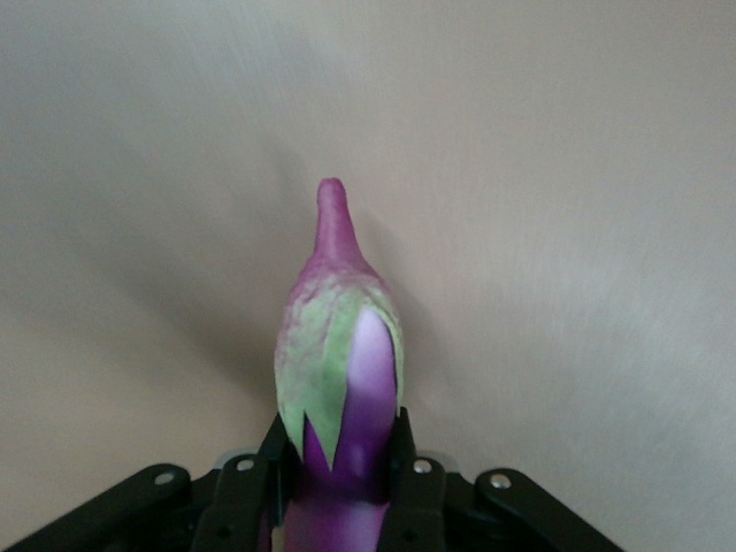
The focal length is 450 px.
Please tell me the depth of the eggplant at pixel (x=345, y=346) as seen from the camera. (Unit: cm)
11.4 cm

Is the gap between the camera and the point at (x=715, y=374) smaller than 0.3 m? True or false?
True

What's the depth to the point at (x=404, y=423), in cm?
14.6 cm

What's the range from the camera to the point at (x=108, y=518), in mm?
94 mm

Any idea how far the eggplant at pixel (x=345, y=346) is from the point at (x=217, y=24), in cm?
12.9 cm

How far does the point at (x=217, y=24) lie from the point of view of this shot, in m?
0.160 m

